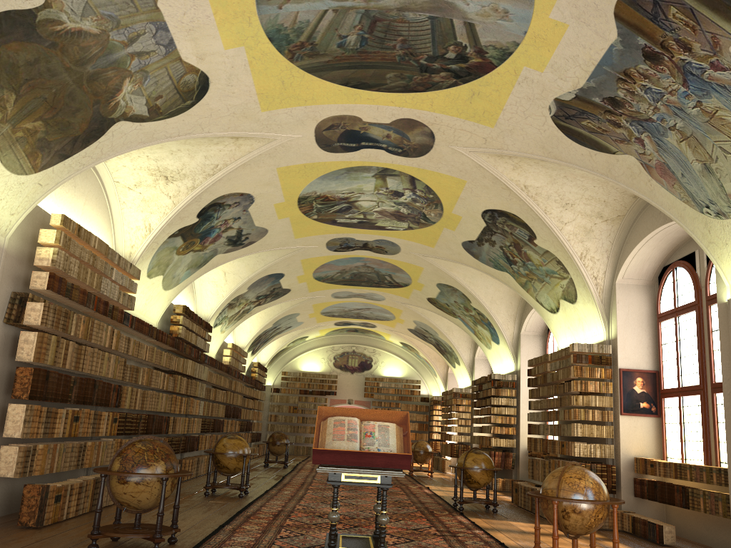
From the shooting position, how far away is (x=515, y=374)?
22.0 m

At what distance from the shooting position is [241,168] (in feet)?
44.2

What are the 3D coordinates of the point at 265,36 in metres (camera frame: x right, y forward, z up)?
(-1.48, 9.36, 3.71)

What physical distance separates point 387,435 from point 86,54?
6386 millimetres

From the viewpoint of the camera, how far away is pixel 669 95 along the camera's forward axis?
859 cm

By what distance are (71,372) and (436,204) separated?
29.9 feet

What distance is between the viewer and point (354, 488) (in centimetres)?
1819

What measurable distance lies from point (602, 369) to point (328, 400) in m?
26.5

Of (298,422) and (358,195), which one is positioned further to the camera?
(298,422)

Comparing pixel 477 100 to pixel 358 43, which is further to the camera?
pixel 477 100

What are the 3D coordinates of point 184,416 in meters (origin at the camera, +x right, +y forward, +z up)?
(-6.06, 21.18, -4.34)

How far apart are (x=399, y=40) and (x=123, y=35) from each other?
12.9 ft

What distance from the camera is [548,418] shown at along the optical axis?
1529 centimetres

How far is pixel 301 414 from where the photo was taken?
3850cm

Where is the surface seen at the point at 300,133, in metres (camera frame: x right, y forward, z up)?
(-1.28, 12.55, 3.05)

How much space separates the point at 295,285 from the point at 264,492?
10.5m

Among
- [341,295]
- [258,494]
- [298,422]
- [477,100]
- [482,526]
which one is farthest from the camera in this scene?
[298,422]

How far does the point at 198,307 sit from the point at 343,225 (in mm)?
6588

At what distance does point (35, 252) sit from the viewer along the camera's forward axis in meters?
10.6

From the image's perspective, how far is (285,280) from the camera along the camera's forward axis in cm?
2369

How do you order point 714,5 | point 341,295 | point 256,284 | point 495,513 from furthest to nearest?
point 341,295
point 256,284
point 495,513
point 714,5

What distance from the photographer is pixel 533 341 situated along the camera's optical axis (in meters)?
21.8

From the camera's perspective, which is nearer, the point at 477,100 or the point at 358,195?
the point at 477,100
